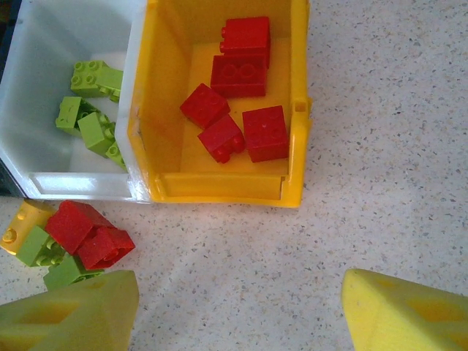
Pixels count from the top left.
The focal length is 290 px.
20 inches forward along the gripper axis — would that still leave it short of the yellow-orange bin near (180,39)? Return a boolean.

false

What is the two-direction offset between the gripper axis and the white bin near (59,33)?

0.172 meters to the left and 0.077 meters up

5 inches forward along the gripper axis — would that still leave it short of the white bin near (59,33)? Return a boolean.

true

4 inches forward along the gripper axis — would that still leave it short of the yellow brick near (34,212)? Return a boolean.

true

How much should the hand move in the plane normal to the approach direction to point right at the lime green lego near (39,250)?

0.169 meters to the left and 0.090 meters down

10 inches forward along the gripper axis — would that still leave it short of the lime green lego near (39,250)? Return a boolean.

false

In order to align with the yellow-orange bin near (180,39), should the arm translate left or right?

left

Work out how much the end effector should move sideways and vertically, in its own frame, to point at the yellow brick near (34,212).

0.183 meters to the left and 0.069 meters down

